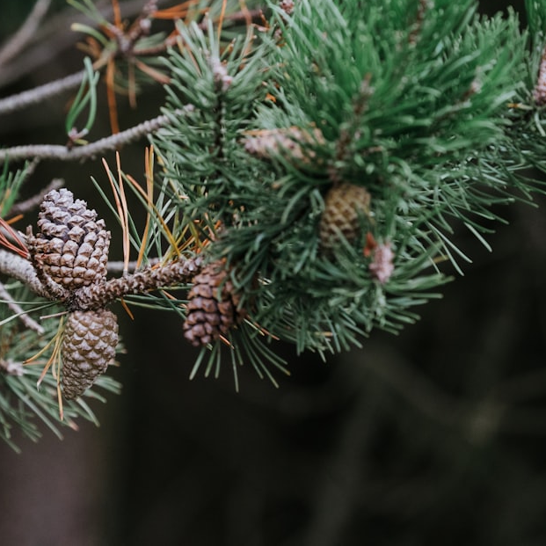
1. Taking the small pine cone @ (69, 242) as the closer one, how much farther is the thin stem @ (3, 105)?
A: 318 mm
B: 149 mm
B: 149 mm
2. camera to the point at (369, 212) distance pls
A: 234 mm
B: 395 mm
B: 395 mm
3. Tell me if the out-of-focus branch @ (62, 149) is beyond 300 mm from the camera.
A: No
B: Yes
B: Yes
4. If I'm looking through this camera, how far away is the point at (221, 274)?
A: 54 mm
B: 107 mm
C: 420 mm
D: 212 mm
C: 420 mm
5. Out of the point at (538, 2) and the point at (359, 112), which is closer in?
A: the point at (538, 2)
B: the point at (359, 112)
B: the point at (359, 112)
